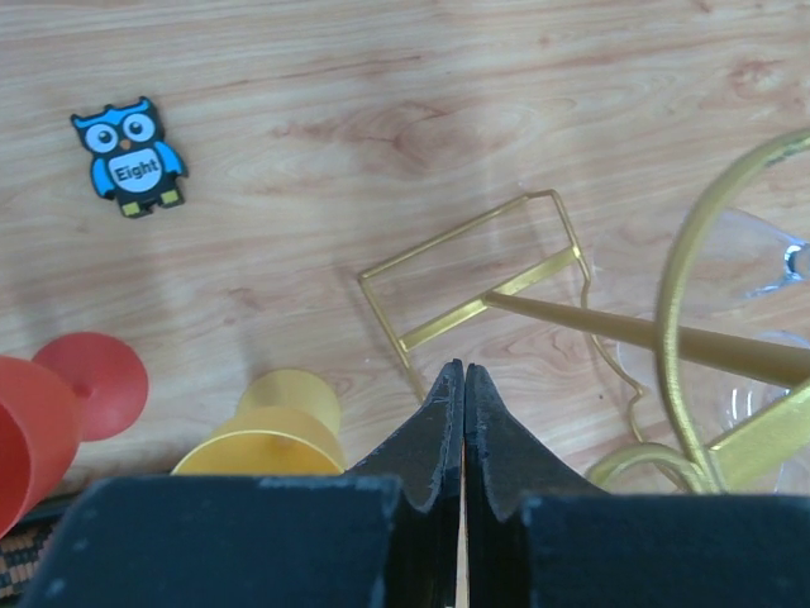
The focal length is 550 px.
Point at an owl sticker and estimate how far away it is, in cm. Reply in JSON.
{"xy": [137, 167], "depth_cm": 35.2}
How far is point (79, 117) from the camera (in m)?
0.341
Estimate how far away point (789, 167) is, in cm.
49.3
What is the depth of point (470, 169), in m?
0.424
